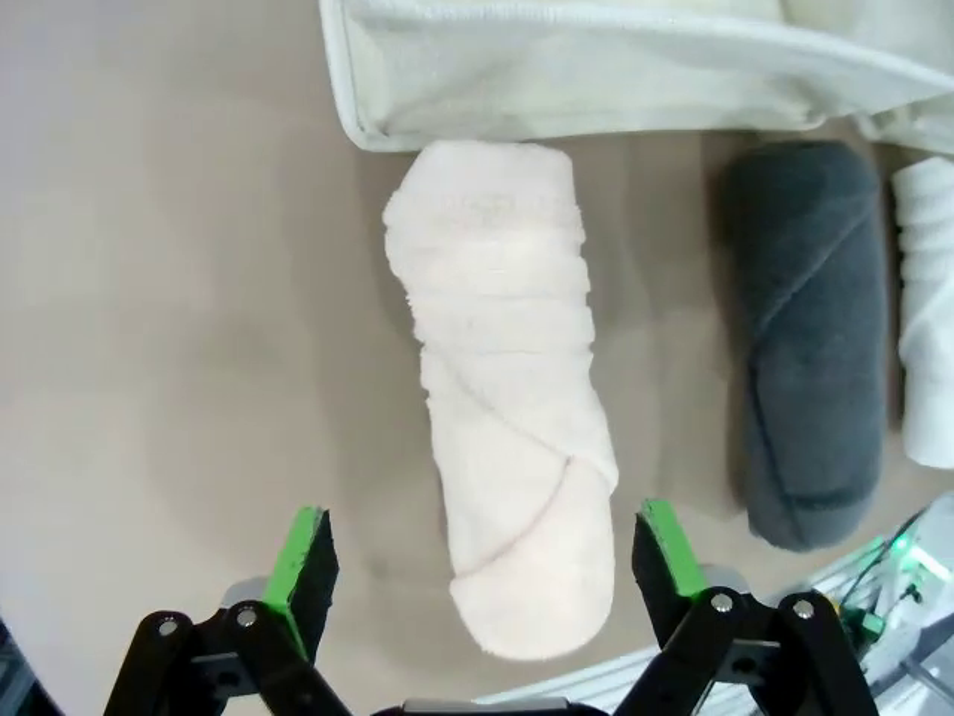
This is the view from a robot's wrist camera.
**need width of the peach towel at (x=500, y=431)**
6.2cm.

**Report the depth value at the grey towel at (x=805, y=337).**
22.1cm.

